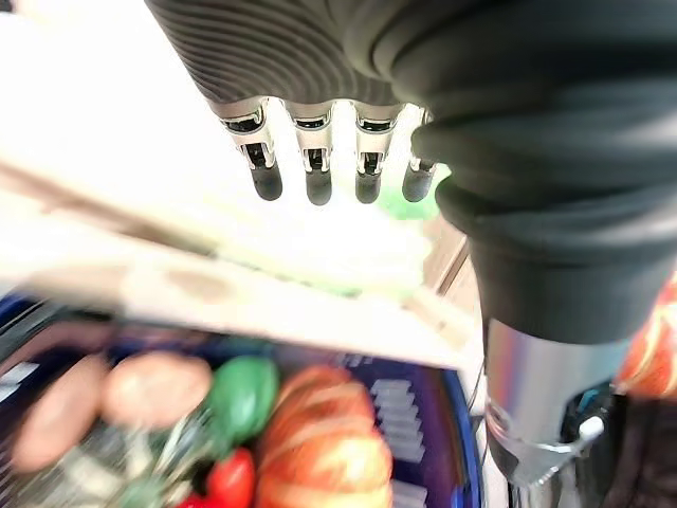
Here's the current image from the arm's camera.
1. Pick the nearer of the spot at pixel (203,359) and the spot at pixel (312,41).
The spot at pixel (312,41).
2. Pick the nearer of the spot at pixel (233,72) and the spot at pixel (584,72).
The spot at pixel (584,72).
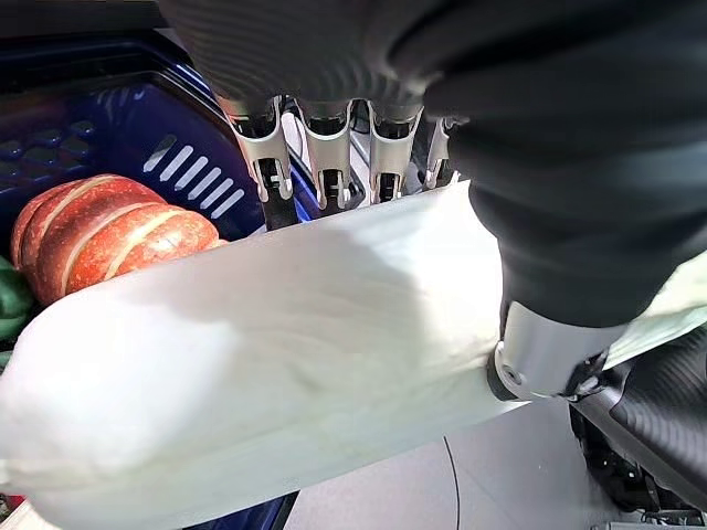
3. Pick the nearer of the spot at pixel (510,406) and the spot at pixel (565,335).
The spot at pixel (565,335).
